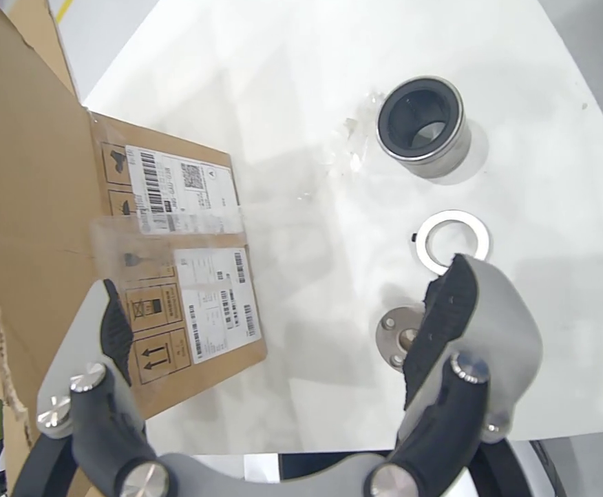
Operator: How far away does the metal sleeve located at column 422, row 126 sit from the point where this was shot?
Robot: Roughly 25.9 centimeters.
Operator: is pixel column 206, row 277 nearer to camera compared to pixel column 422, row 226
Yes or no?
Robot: No.
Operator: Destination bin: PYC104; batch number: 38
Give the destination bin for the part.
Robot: PYC104
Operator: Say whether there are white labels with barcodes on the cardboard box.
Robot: Yes, the cardboard box has white labels with barcodes on it.
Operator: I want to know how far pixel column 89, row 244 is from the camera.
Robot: Roughly 19.5 centimeters.
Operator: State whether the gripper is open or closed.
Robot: It is open.
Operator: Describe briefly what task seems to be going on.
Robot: Picking up or sorting metal parts
